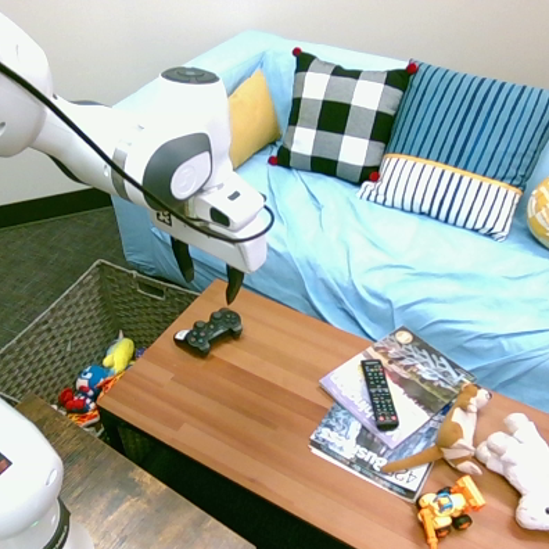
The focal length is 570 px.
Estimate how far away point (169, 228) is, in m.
0.87
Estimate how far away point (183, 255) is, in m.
0.90
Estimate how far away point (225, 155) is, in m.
0.73
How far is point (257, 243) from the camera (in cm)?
78.7
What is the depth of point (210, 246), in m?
0.83
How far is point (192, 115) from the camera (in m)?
0.66
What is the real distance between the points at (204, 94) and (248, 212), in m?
0.16
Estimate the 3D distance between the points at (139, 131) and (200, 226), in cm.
19.4
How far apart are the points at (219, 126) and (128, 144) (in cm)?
11.8
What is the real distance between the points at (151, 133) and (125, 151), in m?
0.04
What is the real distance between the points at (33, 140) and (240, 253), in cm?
38.5
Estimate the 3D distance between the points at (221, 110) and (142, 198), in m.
0.15
